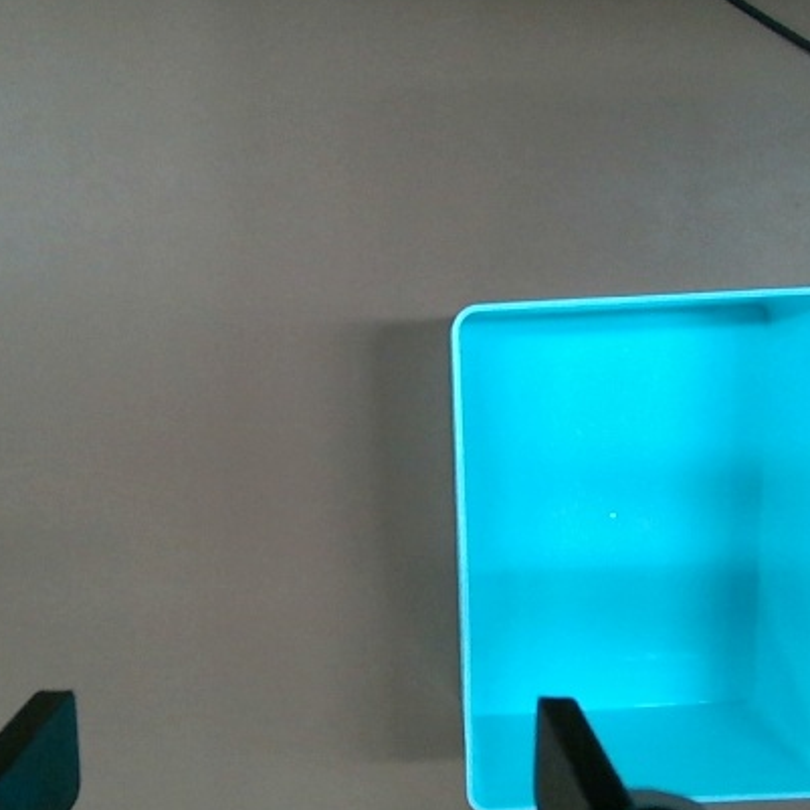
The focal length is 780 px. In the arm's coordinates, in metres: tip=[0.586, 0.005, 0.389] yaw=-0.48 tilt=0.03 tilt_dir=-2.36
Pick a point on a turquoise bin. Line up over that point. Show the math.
Turquoise bin: at (663, 447)
Going straight down, the gripper lands at: (348, 435)
Offset right in the image ≈ 0.219 m
Offset up in the image ≈ -0.011 m
Image right, in the arm's axes = (cos(yaw), sin(yaw)) = (cos(-0.48), sin(-0.48)) = (0.887, -0.462)
Image up, in the arm's axes = (-sin(yaw), cos(yaw)) = (0.462, 0.887)
Move = offset right × image right + offset up × image up = 0.219 × (0.887, -0.462) + (-0.011) × (0.462, 0.887) = (0.189, -0.111) m
Target = tip + move = (0.586, 0.005) + (0.189, -0.111) = (0.775, -0.106) m
Distance to move = √(0.189² + (-0.111)²) = 0.219 m
Lined up already (within 0.02 m)? 0.219 ≥ 0.02, so no
